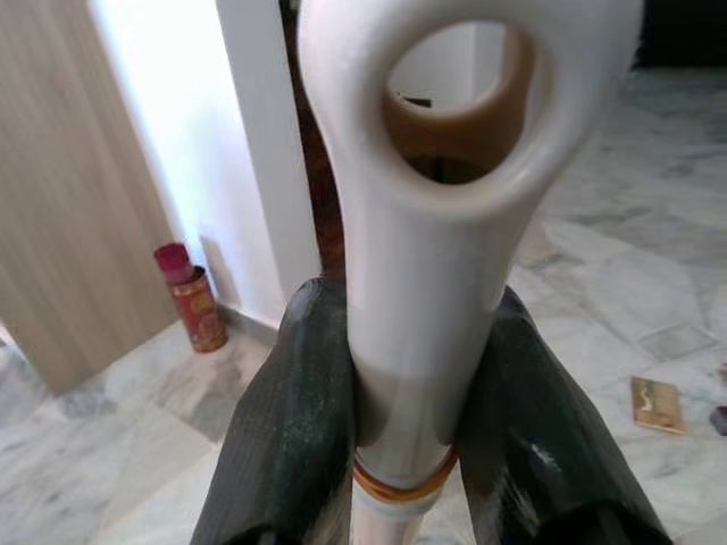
> The spot at pixel (225, 327) — depth? No need to be exact.
1288 mm
> Give me the range from the camera to the spot at pixel (24, 462). No need to be exact.
1010 mm
> what depth is the spot at pixel (153, 190) at
No need to be exact.
1215 mm
